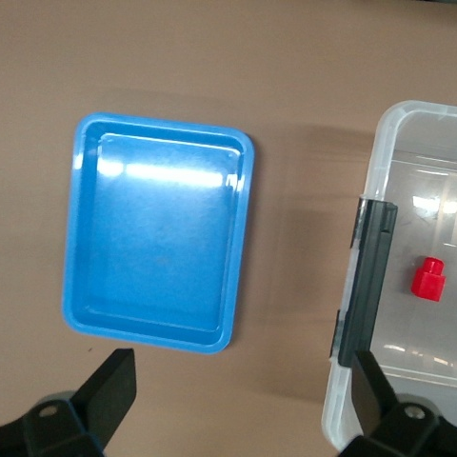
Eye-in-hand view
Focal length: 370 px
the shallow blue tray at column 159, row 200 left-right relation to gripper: left
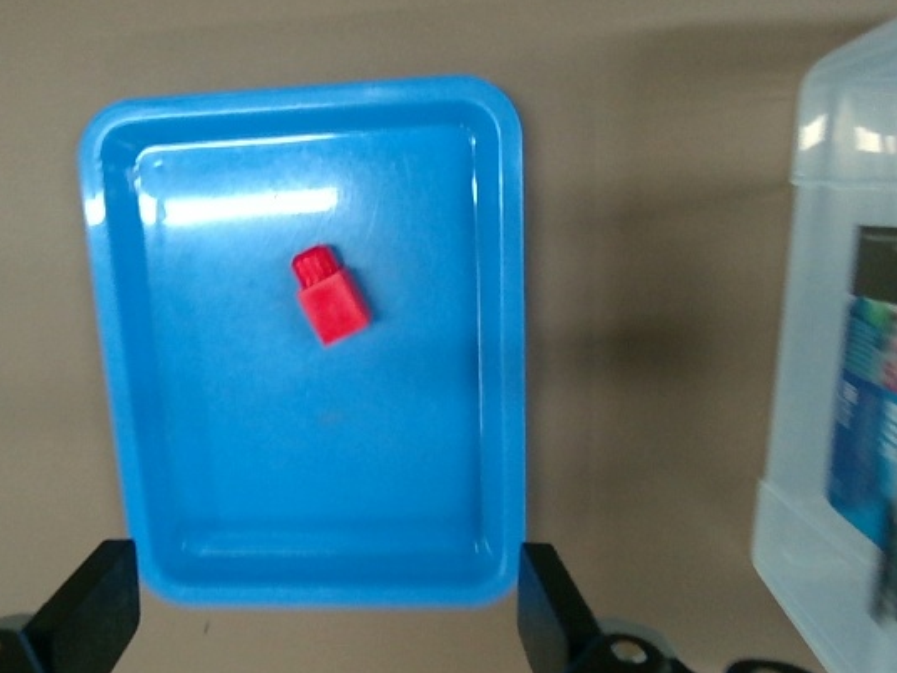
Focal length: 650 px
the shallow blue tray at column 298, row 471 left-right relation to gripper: left
